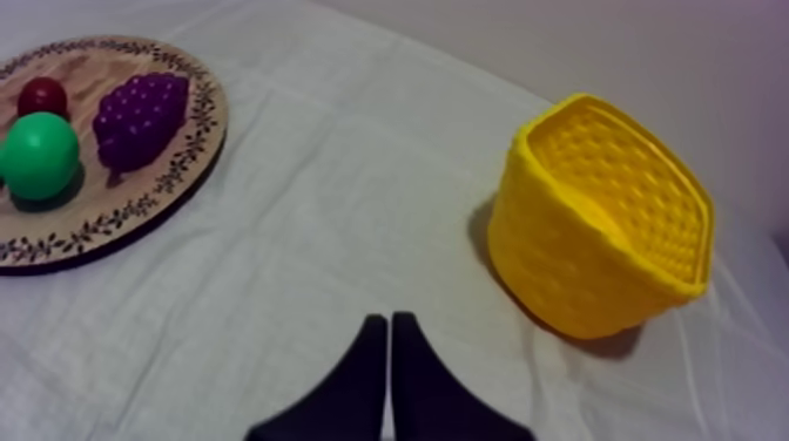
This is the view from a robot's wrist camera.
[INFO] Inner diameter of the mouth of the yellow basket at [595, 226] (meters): 0.21 m
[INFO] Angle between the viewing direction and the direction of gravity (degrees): 45°
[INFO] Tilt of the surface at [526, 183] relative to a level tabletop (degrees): 81°
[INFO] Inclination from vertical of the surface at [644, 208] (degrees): 10°
